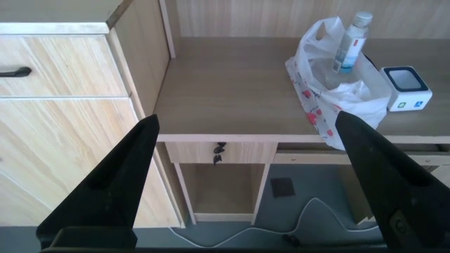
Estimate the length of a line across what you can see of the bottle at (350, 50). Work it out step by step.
True size ≈ 4.8 cm
Edge pixels: (339, 46), (358, 54)
Size in pixels = √((358 − 339)² + (54 − 46)²) = 21 px
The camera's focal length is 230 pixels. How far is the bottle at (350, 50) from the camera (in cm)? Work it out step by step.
Depth = focal length × true size ÷ size in pixels = 230 × 4.8 ÷ 21 = 52.6 cm
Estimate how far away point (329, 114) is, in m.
0.503
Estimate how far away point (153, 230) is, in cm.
102.4
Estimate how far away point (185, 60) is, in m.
0.699
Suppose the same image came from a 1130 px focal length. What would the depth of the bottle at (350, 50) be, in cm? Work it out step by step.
Depth = focal length × true size ÷ size in pixels = 1130 × 4.8 ÷ 21 = 258.3 cm
